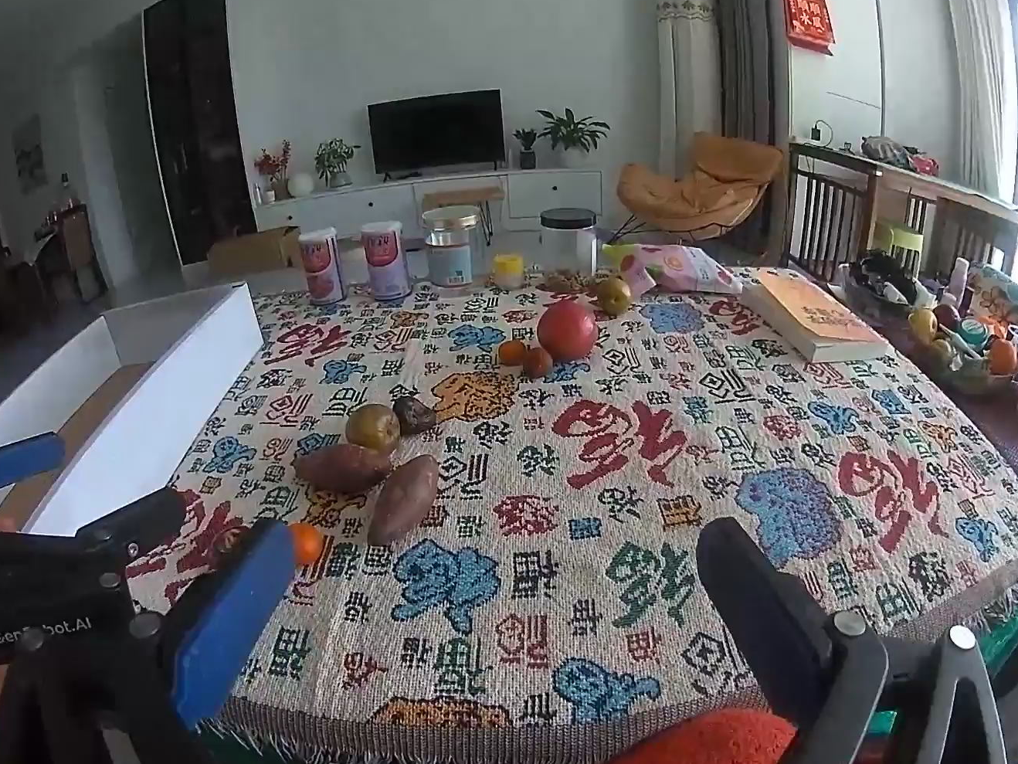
Across, is the reddish apple at (569, 324) bigger than 48 millimeters? (Y/N)
Y
Quick one: the reddish apple at (569, 324) or the white box at (131, 391), which is farther out from the camera?
the reddish apple
